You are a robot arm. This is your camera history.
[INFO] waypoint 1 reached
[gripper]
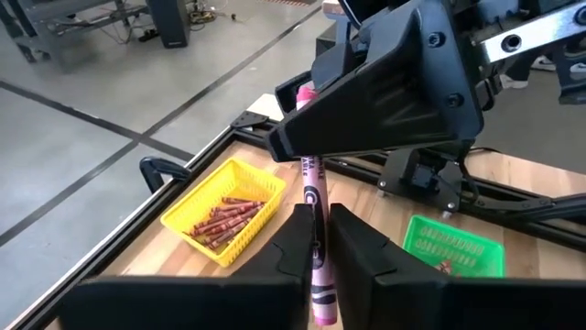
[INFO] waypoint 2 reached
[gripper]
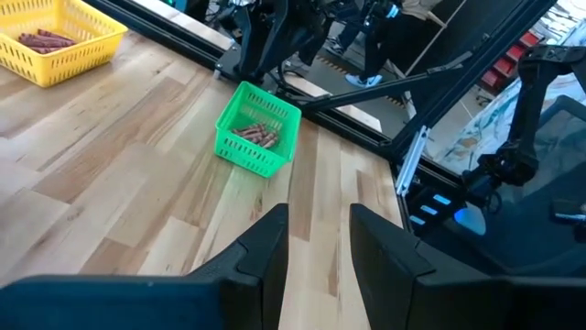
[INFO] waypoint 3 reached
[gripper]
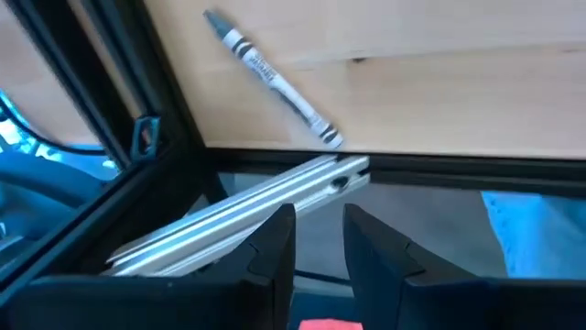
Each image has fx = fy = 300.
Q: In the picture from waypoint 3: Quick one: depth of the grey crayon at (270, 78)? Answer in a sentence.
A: It's roughly 15.5 centimetres from the lens.
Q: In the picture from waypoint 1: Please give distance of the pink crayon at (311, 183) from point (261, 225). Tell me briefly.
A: 35.5 centimetres
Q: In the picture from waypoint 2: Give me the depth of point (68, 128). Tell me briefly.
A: 34.8 centimetres or so.
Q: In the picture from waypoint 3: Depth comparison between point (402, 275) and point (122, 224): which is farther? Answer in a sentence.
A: I'd go with point (122, 224).
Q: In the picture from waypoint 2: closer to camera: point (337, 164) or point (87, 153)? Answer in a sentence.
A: That would be point (87, 153).
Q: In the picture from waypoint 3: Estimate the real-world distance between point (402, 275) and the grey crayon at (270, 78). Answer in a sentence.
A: That's roughly 12.2 centimetres.
